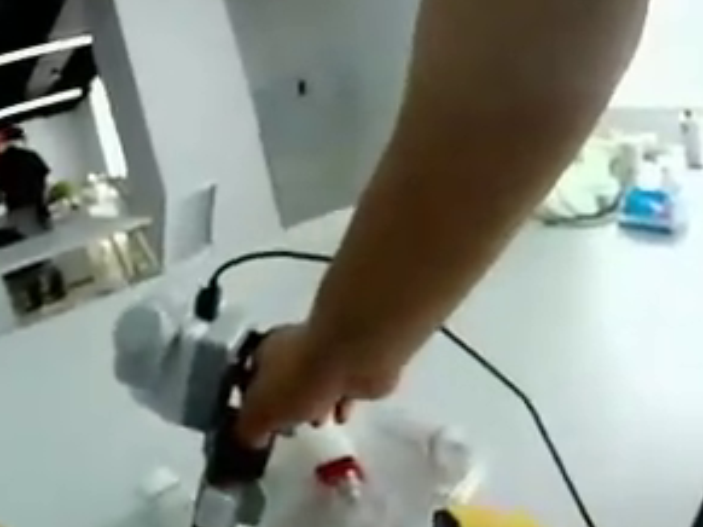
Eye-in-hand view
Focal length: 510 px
Looking through the camera, the spot at pixel (387, 54) is about 3.03 meters away.
The spot at pixel (88, 342) has a depth from the camera of 0.82 meters.
From the look of it, the spot at pixel (221, 168) is 3.09 meters from the camera.
Weighing the spot at pixel (279, 30) against the spot at pixel (126, 49) for camera distance, the nearer is the spot at pixel (126, 49).
